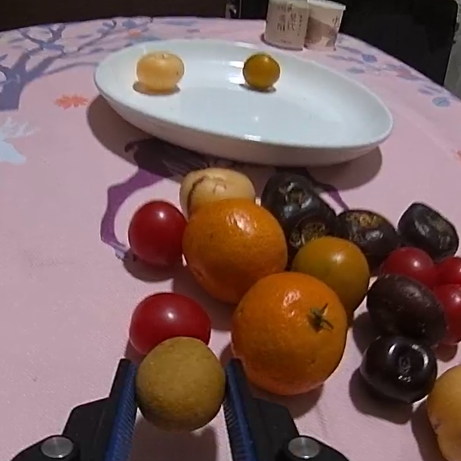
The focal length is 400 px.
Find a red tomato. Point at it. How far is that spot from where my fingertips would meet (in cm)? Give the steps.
Where the fingertips would meet: pixel (177, 378), depth ≈ 13.1 cm
Red tomato: pixel (164, 316), depth ≈ 15.0 cm
Forward = object depth - fingertip depth = 15.0 - 13.1 = 1.9 cm
Right of the fingertips ≈ -0.5 cm
Down from the fingertips ≈ -1.9 cm
Distance = √(forward² + right² + down²) = √(1.9² + (-0.5)² + (-1.9)²) = 2.7 cm
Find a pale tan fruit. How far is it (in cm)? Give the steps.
Location: (182, 375)
Edge pixels: (180, 337), (180, 431)
Size in pixels = 431 - 337 = 94 px
Physical size ≈ 2.8 cm
Distance from the camera = focal length · physical size / size in pixels = 400 · 2.8 / 94 = 11.9 cm
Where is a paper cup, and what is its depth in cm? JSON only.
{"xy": [324, 15], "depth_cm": 51.6}
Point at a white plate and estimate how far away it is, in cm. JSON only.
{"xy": [316, 118], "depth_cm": 33.5}
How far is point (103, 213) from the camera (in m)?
0.228
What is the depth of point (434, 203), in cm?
26.7
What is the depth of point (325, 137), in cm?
30.6
